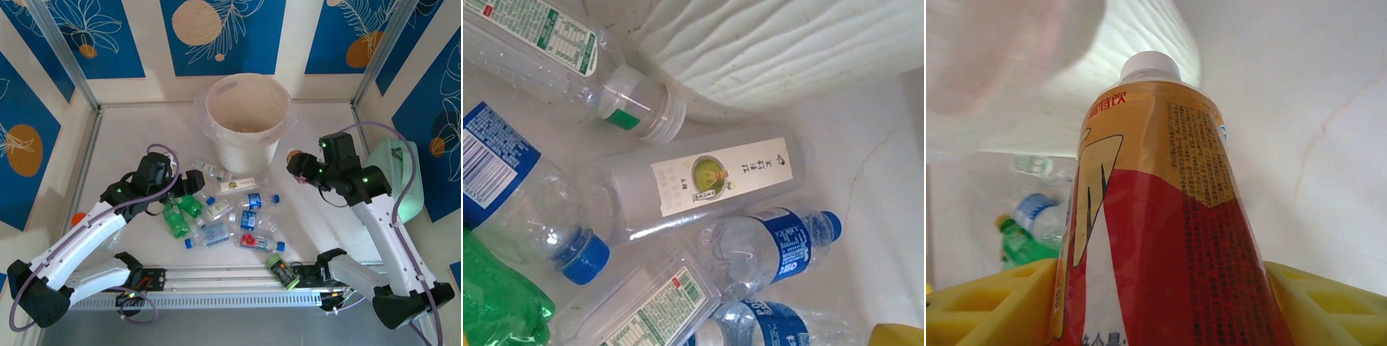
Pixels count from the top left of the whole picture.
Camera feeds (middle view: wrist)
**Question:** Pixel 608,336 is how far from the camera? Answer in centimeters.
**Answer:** 22.1 cm from the camera.

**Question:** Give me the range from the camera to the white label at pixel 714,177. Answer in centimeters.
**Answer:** Maybe 28.3 cm.

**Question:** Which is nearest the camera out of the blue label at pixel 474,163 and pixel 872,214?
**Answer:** The blue label at pixel 474,163, it seems.

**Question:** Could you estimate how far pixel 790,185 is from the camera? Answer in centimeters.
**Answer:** Approximately 33.1 cm.

